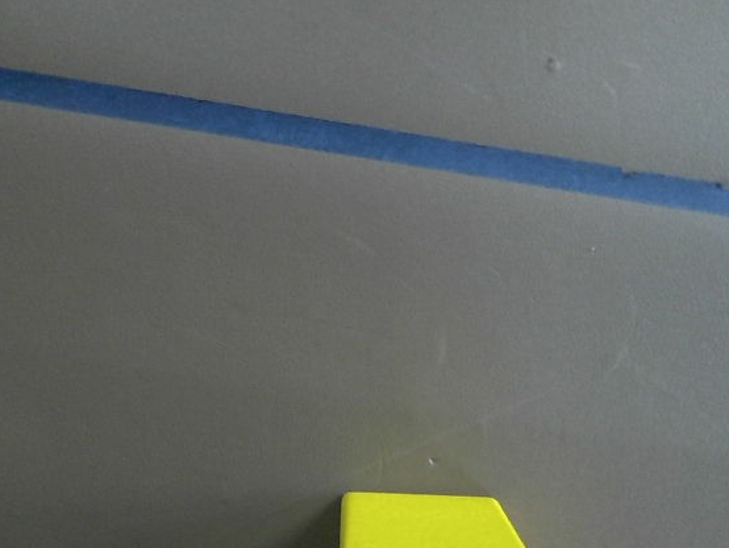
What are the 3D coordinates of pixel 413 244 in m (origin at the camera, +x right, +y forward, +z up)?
(0.016, 0.195, 0.009)

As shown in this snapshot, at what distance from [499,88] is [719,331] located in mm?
105

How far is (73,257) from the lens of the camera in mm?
191

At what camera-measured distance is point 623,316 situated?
19.8 centimetres

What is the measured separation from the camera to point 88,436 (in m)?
0.192

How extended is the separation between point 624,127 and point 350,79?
0.288ft

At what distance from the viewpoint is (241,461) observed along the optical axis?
0.194 metres

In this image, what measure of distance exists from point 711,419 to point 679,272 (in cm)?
4.9

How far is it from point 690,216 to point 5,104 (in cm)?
21.8

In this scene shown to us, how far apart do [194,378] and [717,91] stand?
189 mm

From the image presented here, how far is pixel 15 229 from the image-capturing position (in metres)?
0.190

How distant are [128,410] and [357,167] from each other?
0.346 feet

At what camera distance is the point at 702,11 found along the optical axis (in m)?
0.197

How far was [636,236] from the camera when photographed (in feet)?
0.647

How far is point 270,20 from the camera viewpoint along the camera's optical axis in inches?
7.54

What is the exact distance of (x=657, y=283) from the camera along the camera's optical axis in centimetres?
19.8

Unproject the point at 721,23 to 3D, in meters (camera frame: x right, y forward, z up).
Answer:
(0.113, 0.197, 0.079)

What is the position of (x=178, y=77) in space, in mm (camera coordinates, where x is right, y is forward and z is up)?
(-58, 191, 61)
